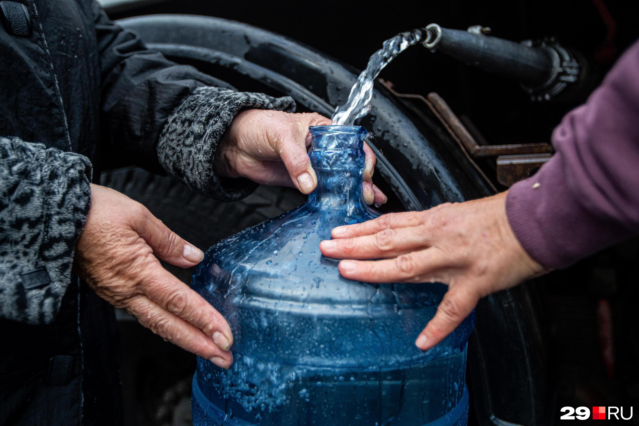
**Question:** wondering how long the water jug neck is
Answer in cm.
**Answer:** ~8.0 centimetres.

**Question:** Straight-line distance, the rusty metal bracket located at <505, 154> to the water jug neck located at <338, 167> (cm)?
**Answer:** ~22.2 centimetres.

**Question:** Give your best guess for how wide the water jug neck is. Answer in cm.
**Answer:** ~4.8 centimetres.

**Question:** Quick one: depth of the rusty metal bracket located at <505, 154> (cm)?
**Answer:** ~72.4 centimetres.

